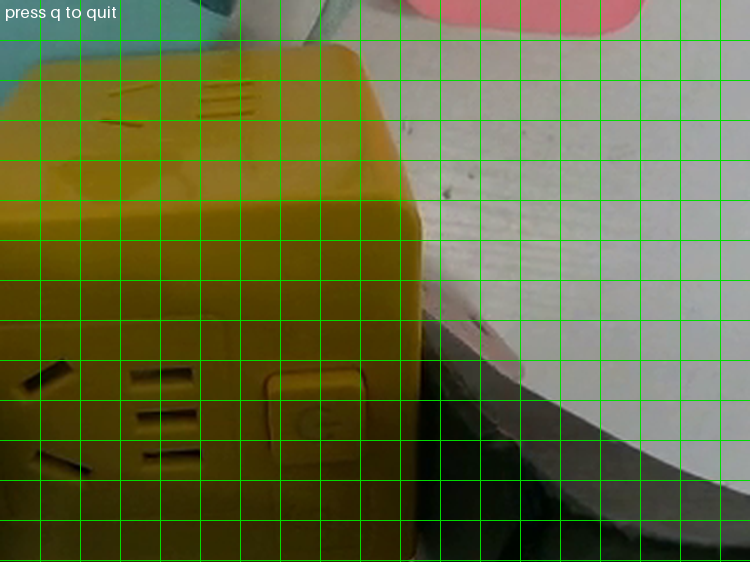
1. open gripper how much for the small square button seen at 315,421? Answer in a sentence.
A grasp on the small square button seen at 315,421 requires a jaw opening of about 1.2 cm.
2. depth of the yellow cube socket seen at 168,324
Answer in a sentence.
The yellow cube socket seen at 168,324 is at a depth of 10.2 cm.
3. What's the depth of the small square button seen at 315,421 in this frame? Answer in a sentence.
From the lens, the small square button seen at 315,421 is about 10.6 cm away.
